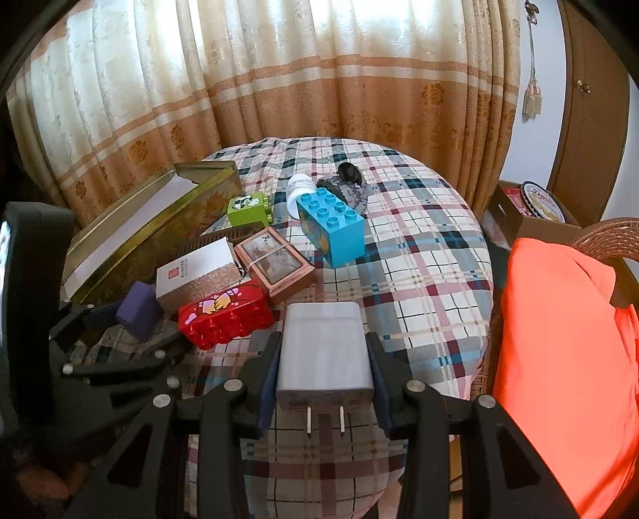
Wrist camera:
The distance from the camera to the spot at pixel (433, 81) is 515 millimetres.
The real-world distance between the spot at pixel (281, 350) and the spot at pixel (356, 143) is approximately 389 millimetres.
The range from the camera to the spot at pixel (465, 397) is 114 millimetres.
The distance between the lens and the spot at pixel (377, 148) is 357 millimetres.
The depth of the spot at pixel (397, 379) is 81 millimetres.
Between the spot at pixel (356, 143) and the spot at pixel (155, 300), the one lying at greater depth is the spot at pixel (356, 143).
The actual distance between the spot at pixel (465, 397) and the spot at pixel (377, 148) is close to 371 millimetres.
